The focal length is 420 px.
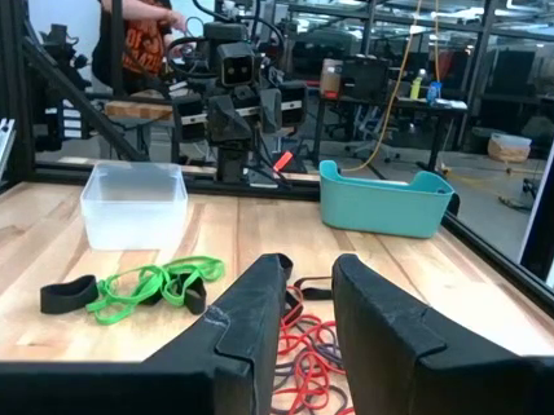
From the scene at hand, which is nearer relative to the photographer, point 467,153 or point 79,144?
point 79,144

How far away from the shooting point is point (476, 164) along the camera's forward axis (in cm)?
499.4

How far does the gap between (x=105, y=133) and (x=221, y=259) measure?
0.34 metres

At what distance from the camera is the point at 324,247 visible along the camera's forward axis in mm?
589

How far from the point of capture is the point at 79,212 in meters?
0.61

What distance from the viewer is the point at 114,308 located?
401 mm

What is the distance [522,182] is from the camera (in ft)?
14.35

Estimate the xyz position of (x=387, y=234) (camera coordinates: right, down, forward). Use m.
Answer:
(0.171, 0.042, 0.653)

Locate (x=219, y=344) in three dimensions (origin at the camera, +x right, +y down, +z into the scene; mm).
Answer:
(-9, 20, 62)

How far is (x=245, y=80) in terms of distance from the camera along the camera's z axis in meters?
0.57

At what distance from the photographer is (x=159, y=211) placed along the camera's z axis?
521mm

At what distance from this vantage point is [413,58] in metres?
4.21

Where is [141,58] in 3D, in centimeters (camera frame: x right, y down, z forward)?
(-62.0, -68.2, 191.0)

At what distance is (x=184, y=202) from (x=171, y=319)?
0.17 meters

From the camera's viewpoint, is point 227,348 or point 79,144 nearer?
point 227,348

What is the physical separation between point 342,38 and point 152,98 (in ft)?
9.07

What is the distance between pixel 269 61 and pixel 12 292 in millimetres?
411

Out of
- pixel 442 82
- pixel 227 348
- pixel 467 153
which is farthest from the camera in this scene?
pixel 467 153

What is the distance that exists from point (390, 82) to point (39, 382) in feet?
14.21

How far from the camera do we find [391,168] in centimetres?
439.0

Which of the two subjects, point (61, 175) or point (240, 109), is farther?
point (61, 175)

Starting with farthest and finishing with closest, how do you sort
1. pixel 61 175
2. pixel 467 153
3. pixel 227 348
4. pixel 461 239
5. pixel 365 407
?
pixel 467 153, pixel 61 175, pixel 461 239, pixel 365 407, pixel 227 348

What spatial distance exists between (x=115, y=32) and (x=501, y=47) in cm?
420.1
